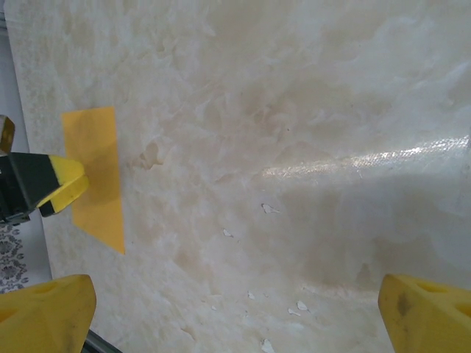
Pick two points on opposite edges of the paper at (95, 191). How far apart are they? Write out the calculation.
Physical size: about 19.5 cm
Edge pixels: (87, 109), (100, 240)
Size in the image = sqrt((100 - 87)^2 + (240 - 109)^2) = 132 px
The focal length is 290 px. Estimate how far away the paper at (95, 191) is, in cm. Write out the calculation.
Distance from the camera = focal length * physical size / size in the image = 290 * 19.5 / 132 = 42.8 cm
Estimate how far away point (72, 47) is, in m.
0.421
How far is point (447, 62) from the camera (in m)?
0.132
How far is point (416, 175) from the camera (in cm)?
14.6
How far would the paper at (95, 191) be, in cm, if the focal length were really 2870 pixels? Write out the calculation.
Distance from the camera = focal length * physical size / size in the image = 2870 * 19.5 / 132 = 424.0 cm
